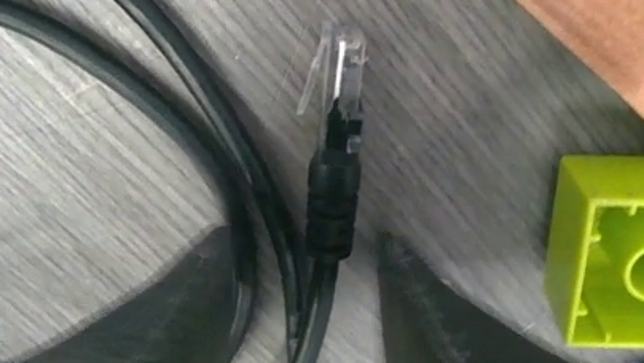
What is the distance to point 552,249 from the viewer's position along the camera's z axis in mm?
141

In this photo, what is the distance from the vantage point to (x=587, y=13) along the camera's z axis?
0.115 m

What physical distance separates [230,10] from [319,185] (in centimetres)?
3.8

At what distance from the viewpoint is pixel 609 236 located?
0.430 feet

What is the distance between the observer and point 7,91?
13.9 cm

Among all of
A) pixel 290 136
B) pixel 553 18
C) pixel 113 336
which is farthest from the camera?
pixel 290 136

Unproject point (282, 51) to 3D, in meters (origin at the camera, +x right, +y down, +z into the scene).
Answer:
(-0.008, -0.025, 0.133)

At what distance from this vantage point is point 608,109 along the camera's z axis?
13.4 cm

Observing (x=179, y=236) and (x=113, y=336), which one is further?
(x=179, y=236)

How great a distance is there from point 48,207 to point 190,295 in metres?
0.065

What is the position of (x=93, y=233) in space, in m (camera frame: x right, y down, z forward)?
(-0.051, 0.011, 0.153)

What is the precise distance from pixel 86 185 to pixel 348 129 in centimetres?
5.9

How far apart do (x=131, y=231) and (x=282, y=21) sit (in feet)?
0.192

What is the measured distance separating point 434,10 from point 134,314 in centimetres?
7.6

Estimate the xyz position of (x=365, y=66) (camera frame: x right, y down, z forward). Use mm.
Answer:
(8, -22, 133)

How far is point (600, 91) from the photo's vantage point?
133mm

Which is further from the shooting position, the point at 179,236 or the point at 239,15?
the point at 179,236

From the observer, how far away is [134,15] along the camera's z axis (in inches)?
4.97

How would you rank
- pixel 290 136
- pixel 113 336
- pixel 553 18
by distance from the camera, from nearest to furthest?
pixel 113 336 < pixel 553 18 < pixel 290 136

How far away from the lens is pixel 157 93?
13.6cm

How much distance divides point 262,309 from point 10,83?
7.3 cm

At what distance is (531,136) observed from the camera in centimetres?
13.8
